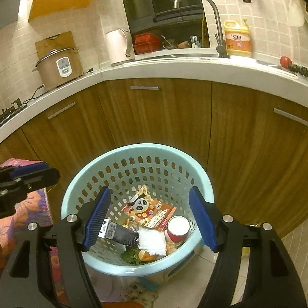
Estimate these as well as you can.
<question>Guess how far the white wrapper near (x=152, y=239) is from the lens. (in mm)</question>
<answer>284mm</answer>
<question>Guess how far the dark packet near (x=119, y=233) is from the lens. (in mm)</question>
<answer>254mm</answer>
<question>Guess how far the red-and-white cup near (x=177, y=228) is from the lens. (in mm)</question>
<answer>292mm</answer>
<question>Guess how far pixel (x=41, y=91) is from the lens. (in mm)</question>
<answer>770mm</answer>
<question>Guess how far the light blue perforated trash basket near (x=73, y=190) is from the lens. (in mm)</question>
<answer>256mm</answer>
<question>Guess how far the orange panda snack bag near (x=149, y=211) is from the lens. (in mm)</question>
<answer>322mm</answer>
